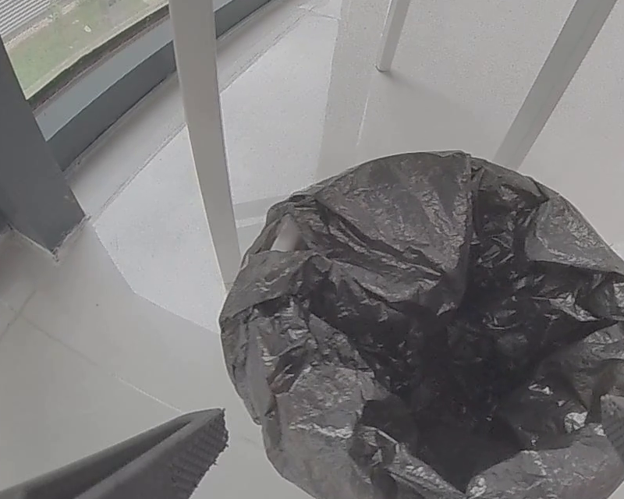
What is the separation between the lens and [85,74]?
541mm

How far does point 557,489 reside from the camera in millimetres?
142

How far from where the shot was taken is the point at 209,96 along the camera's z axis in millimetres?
289

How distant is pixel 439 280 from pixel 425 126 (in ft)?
1.513

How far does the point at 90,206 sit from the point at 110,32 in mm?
288

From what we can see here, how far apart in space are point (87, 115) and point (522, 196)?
559mm

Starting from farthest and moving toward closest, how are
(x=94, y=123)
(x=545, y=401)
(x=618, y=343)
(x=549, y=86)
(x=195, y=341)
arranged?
(x=94, y=123) → (x=195, y=341) → (x=549, y=86) → (x=545, y=401) → (x=618, y=343)

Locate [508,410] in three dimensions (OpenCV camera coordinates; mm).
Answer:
(142, 125, 270)

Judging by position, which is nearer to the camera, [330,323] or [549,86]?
[330,323]

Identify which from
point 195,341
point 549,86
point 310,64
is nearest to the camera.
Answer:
point 549,86

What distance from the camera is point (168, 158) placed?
55.0cm

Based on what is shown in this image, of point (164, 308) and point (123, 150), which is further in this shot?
point (123, 150)

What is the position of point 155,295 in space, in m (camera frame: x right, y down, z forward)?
(-0.179, 0.054, 0.459)

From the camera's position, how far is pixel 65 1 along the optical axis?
19.07 inches

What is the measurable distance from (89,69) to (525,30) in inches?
40.35

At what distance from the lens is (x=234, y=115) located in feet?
1.951

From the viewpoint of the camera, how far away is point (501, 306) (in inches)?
11.03

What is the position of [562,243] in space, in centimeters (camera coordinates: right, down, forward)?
(16.3, -0.1, 23.2)

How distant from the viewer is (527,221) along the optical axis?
252 mm

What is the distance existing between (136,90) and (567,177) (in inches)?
28.81

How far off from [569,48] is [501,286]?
9.66 inches

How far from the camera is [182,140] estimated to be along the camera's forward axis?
567mm

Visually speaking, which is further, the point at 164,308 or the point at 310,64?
the point at 310,64
